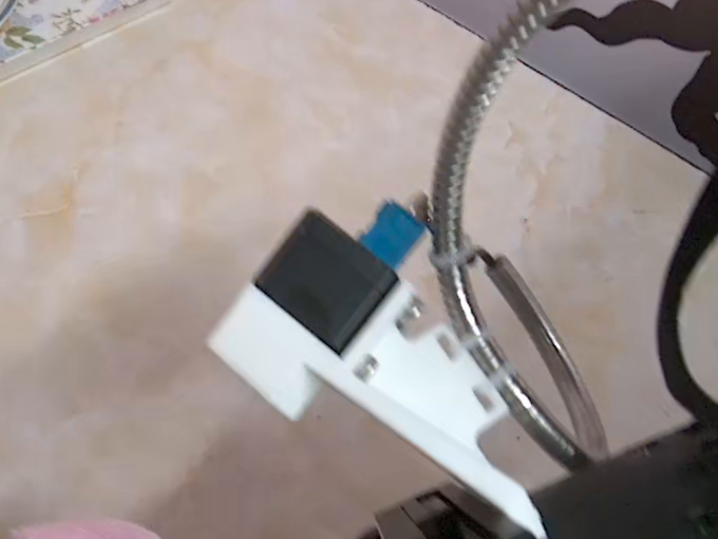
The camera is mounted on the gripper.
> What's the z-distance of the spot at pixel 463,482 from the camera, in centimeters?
Around 17.6 centimeters.
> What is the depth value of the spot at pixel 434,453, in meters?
About 0.178 meters.
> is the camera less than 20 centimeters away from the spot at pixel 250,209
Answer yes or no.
No.
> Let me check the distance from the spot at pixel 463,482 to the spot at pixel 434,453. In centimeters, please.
About 0.9 centimeters apart.
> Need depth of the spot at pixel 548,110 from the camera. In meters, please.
Estimated at 0.533 meters.
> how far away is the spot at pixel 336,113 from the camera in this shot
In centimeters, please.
I'd say 47.4 centimeters.
